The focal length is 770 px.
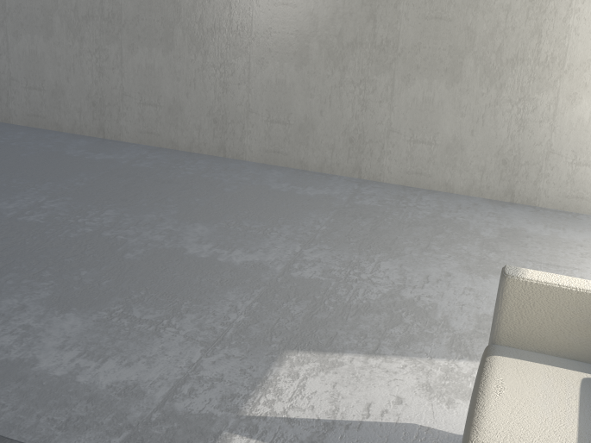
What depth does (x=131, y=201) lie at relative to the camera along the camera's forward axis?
4466 millimetres

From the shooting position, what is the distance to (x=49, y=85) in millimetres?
5778

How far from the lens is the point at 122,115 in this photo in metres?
5.66

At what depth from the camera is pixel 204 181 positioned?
4.92 m

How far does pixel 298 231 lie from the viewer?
4188 mm

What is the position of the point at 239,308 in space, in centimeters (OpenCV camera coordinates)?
(-24, 37, 326)

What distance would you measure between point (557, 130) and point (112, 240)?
8.99 feet

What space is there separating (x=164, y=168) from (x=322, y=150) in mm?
1079

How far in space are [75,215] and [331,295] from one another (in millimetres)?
1603

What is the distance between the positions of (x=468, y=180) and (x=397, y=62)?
0.89 meters

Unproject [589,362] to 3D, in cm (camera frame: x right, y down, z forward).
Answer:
(87, 42, 230)

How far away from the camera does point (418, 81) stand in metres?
4.88

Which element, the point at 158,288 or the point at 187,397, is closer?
the point at 187,397

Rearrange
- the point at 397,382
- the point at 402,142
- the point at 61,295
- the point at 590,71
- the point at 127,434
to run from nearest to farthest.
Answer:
the point at 127,434 < the point at 397,382 < the point at 61,295 < the point at 590,71 < the point at 402,142

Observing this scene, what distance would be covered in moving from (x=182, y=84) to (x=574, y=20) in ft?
8.55

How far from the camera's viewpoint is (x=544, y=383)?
7.00 feet

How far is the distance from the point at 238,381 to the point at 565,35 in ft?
9.92

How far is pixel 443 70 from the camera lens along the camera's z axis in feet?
15.8

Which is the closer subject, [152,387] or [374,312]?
[152,387]

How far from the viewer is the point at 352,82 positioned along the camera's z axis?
198 inches

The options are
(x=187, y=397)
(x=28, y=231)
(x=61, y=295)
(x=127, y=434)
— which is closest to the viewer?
(x=127, y=434)

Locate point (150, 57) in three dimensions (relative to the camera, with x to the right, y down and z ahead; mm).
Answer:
(-1037, -1176, 5430)

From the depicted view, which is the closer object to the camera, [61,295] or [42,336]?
[42,336]
